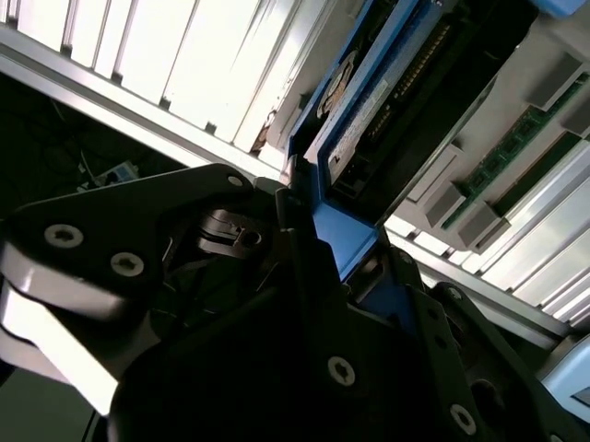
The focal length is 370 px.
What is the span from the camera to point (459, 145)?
0.912 ft

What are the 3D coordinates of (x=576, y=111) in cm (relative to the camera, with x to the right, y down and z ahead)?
(20.1, -7.6, 25.7)

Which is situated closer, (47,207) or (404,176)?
(47,207)

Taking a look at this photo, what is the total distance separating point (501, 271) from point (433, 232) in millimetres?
86

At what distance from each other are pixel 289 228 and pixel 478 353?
2.54 inches

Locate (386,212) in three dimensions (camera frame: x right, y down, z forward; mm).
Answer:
(33, -2, 130)

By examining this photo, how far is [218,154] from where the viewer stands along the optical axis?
0.305m

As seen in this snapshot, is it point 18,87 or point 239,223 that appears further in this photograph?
point 18,87

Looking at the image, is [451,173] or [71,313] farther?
[451,173]

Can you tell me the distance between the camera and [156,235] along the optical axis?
0.078 metres

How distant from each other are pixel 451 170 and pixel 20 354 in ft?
0.921

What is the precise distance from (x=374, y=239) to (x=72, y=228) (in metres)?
0.094

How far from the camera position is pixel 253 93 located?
0.277 meters

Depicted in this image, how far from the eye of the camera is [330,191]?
0.133 metres

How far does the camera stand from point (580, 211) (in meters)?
0.306

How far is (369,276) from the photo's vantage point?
0.422 ft

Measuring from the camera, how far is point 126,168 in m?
1.207

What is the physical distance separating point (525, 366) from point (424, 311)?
0.034 meters

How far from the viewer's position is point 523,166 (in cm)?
28.3

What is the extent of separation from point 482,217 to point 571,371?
0.654ft

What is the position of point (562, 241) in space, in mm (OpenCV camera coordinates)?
(240, 20, 322)

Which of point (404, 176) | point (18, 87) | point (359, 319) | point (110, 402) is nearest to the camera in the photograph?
point (110, 402)

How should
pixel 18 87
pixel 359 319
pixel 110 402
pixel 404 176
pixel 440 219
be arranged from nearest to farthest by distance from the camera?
pixel 110 402 → pixel 359 319 → pixel 404 176 → pixel 440 219 → pixel 18 87
